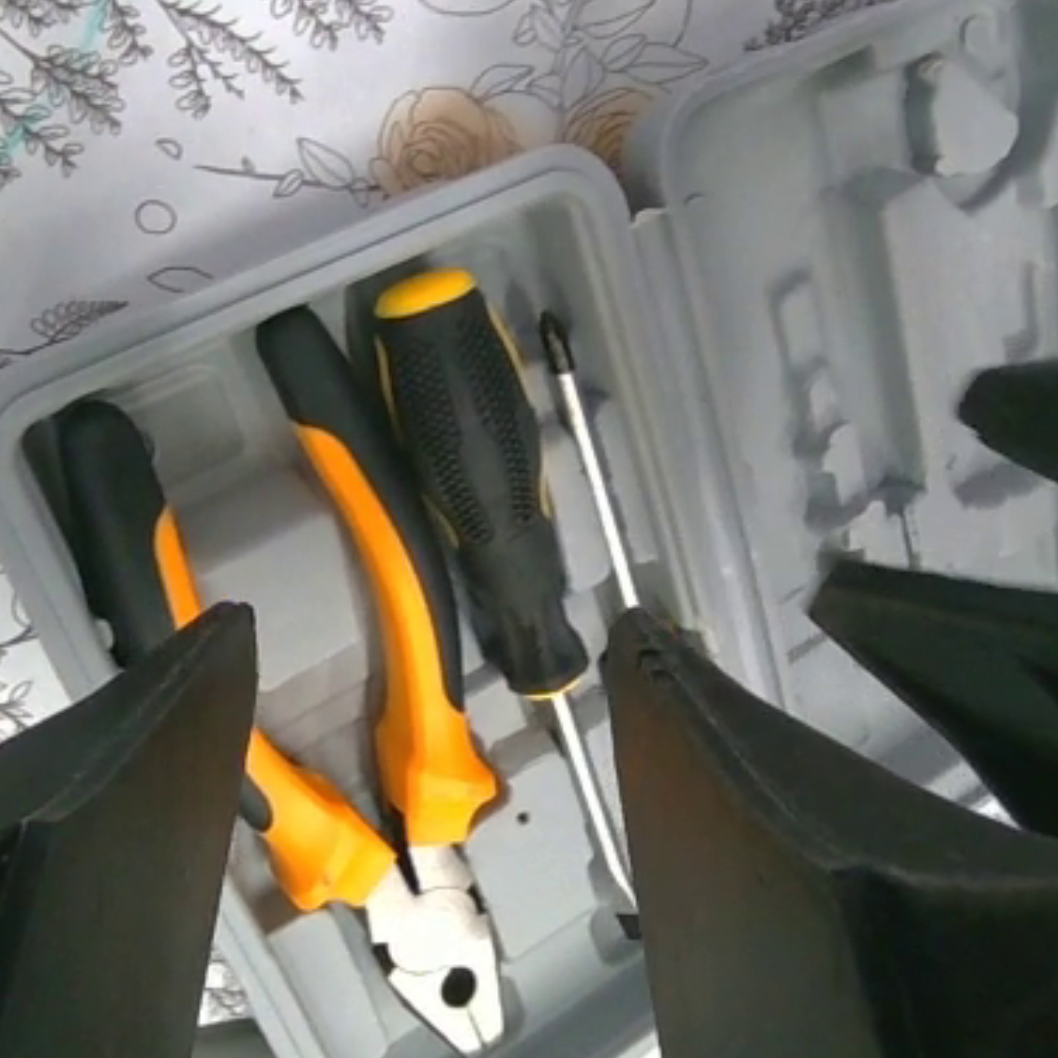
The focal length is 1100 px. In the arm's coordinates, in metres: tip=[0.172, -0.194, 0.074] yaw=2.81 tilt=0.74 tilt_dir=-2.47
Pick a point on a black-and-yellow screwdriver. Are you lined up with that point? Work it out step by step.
Black-and-yellow screwdriver: pixel (451, 367)
Spot straight below the gripper: (311, 537)
Error right in the picture ≈ 0.023 m
Error up in the picture ≈ 0.029 m
Picture right, in the arm's axes = (cos(yaw), sin(yaw)) = (cos(2.81), sin(2.81)) = (-0.946, 0.326)
Picture up, in the arm's axes = (-sin(yaw), cos(yaw)) = (-0.326, -0.946)
Move = error right × picture right + error up × picture up = 0.023 × (-0.946, 0.326) + 0.029 × (-0.326, -0.946) = (-0.031, -0.020) m
New position = tip + move = (0.172, -0.194) + (-0.031, -0.020) = (0.141, -0.214) m
Distance to move = √((-0.031)² + (-0.020)²) = 0.037 m
Lined up (within 0.02 m)? 0.037 ≥ 0.02, so no
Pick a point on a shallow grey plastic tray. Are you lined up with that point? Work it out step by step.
Shallow grey plastic tray: pixel (780, 327)
Spot straight below the gripper: (311, 537)
Error right in the picture ≈ 0.114 m
Error up in the picture ≈ 0.029 m
Picture right, in the arm's axes = (cos(yaw), sin(yaw)) = (cos(2.81), sin(2.81)) = (-0.946, 0.326)
Picture up, in the arm's axes = (-sin(yaw), cos(yaw)) = (-0.326, -0.946)
Move = error right × picture right + error up × picture up = 0.114 × (-0.946, 0.326) + 0.029 × (-0.326, -0.946) = (-0.117, 0.010) m
New position = tip + move = (0.172, -0.194) + (-0.117, 0.010) = (0.055, -0.184) m
Distance to move = √((-0.117)² + 0.010²) = 0.117 m
Lined up (within 0.02 m)? 0.117 ≥ 0.02, so no
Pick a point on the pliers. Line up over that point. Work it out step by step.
Pliers: pixel (412, 887)
Spot straight below the gripper: (311, 537)
Error right in the picture ≈ 0.019 m
Error up in the picture ≈ -0.076 m
Picture right, in the arm's axes = (cos(yaw), sin(yaw)) = (cos(2.81), sin(2.81)) = (-0.946, 0.326)
Picture up, in the arm's axes = (-sin(yaw), cos(yaw)) = (-0.326, -0.946)
Move = error right × picture right + error up × picture up = 0.019 × (-0.946, 0.326) + (-0.076) × (-0.326, -0.946) = (0.007, 0.078) m
New position = tip + move = (0.172, -0.194) + (0.007, 0.078) = (0.179, -0.116) m
Distance to move = √(0.007² + 0.078²) = 0.078 m
Already lined up (within 0.02 m)? 0.078 ≥ 0.02, so no
